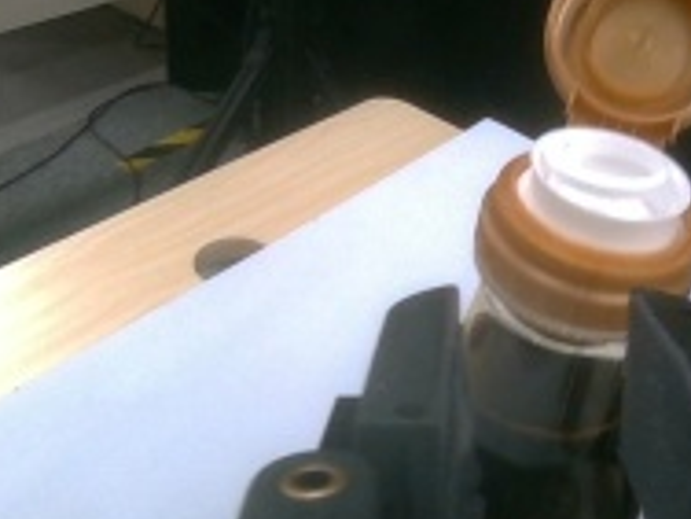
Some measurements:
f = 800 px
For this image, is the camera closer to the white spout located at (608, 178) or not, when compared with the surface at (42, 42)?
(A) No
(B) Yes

(B) Yes

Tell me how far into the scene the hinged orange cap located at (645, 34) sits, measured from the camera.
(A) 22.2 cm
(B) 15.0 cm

(B) 15.0 cm

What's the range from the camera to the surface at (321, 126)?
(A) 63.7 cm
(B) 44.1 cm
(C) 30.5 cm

(A) 63.7 cm

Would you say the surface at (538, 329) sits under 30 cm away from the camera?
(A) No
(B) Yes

(B) Yes

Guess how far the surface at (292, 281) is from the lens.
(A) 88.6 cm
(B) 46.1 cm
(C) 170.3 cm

(B) 46.1 cm

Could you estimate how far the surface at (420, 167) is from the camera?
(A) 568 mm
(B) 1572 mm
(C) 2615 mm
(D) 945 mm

(A) 568 mm

